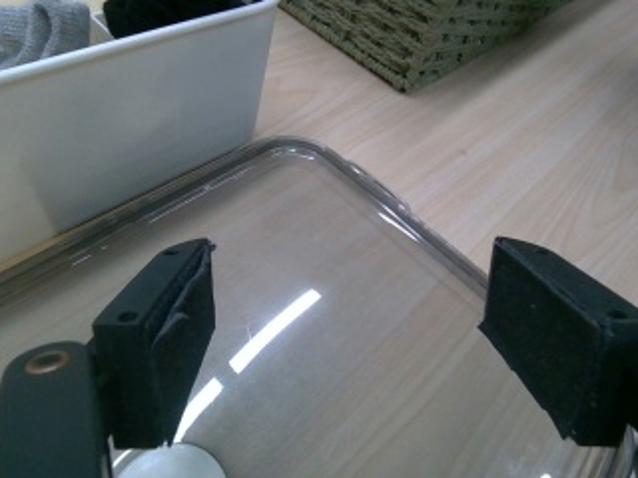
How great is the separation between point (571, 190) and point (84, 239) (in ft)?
0.83

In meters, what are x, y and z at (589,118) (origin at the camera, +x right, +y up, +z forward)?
(0.186, 0.083, 0.301)

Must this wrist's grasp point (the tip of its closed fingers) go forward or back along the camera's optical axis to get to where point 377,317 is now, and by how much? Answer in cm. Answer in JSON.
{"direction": "forward", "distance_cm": 6.4}

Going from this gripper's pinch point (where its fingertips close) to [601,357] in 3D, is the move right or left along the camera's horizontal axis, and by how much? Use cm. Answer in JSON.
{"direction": "right", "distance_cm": 3.6}

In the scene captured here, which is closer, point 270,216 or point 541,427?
point 541,427

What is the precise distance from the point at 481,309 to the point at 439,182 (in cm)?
7.6

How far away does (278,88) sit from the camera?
25.5 centimetres

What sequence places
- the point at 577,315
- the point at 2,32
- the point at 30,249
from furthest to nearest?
the point at 30,249 → the point at 2,32 → the point at 577,315

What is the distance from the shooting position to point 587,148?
0.28 m

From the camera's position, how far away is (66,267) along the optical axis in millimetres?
162

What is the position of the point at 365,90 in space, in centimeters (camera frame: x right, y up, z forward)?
(2.9, 9.3, 27.1)

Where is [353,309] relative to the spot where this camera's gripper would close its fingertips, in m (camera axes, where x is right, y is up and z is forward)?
(0.007, -0.021, 0.064)

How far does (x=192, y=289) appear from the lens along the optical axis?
0.277 feet

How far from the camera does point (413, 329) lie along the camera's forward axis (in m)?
0.18

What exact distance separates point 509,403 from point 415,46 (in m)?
0.19

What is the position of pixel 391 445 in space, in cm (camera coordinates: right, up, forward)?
(2.5, -7.1, 15.0)

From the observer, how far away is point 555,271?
0.08 meters

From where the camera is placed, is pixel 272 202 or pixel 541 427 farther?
pixel 272 202

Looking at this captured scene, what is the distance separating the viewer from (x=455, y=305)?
0.619 feet

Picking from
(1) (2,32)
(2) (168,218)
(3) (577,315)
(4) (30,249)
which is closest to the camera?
(3) (577,315)

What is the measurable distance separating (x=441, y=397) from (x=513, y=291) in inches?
3.50

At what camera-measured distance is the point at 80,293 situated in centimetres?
15.8

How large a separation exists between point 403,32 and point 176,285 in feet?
0.75

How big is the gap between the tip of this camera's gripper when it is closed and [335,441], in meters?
0.07

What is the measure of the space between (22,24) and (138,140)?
0.158ft

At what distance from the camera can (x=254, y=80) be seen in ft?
0.62

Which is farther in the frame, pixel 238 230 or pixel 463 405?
pixel 238 230
